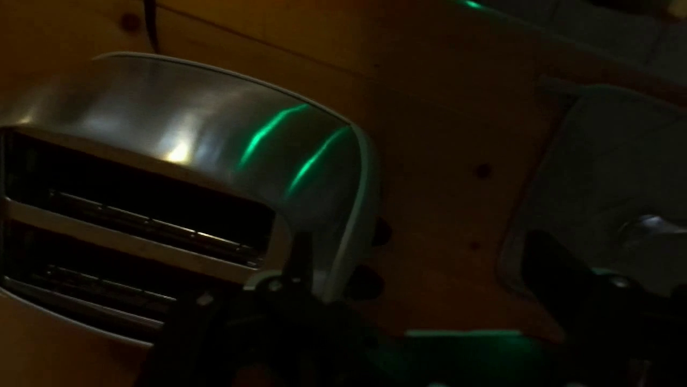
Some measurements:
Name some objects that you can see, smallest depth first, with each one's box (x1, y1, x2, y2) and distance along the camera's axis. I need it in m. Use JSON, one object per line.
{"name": "silver metal toaster", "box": [0, 53, 379, 344], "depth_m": 0.220}
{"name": "gray cloth pot holder", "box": [498, 83, 687, 295], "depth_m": 0.363}

